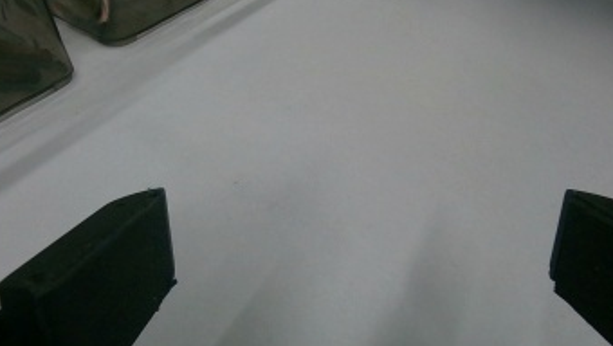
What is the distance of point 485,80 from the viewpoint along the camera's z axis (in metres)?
0.227

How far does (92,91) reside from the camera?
18.7 centimetres

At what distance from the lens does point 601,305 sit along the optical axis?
6.9cm

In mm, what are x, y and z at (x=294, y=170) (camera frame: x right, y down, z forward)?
(-5, -1, 168)

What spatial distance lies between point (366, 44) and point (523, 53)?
4.25 inches

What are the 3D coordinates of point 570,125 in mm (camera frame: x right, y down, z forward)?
(146, -26, 208)

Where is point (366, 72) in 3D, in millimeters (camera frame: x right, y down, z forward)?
(34, -56, 219)

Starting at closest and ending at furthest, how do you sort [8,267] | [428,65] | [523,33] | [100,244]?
[100,244] < [8,267] < [428,65] < [523,33]

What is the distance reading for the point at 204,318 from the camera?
0.409ft

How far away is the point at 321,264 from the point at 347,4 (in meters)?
0.198

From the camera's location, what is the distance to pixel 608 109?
0.221 meters

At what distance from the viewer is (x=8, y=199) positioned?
14.6cm

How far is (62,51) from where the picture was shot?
0.585ft

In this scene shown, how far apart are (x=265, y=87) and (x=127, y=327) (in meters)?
0.148

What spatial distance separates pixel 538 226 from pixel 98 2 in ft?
0.737

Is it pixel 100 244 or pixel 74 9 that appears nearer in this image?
pixel 100 244

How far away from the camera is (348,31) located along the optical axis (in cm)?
24.6

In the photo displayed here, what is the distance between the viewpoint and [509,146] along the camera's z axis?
19.1 centimetres

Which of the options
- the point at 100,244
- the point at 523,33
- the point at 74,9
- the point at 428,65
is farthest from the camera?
the point at 523,33

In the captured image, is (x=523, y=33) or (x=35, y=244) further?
(x=523, y=33)

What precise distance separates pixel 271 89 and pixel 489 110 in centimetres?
11.8

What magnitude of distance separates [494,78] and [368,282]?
16.1 cm

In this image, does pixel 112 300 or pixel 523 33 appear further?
pixel 523 33
